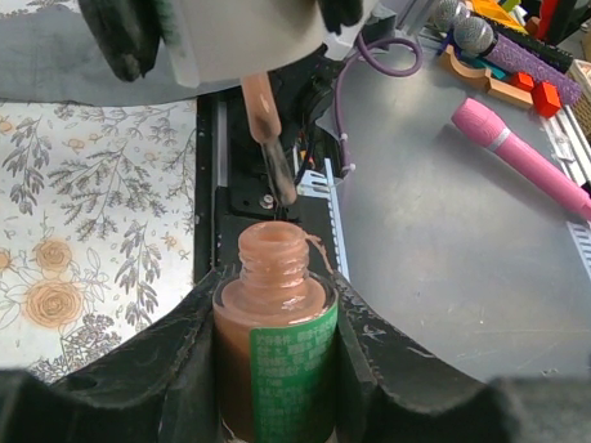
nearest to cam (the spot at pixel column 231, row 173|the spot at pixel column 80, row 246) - the spot at pixel column 80, row 246
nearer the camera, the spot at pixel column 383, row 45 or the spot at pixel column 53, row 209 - the spot at pixel column 53, row 209
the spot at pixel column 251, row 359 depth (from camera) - 0.103 meters
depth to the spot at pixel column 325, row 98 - 0.491 meters
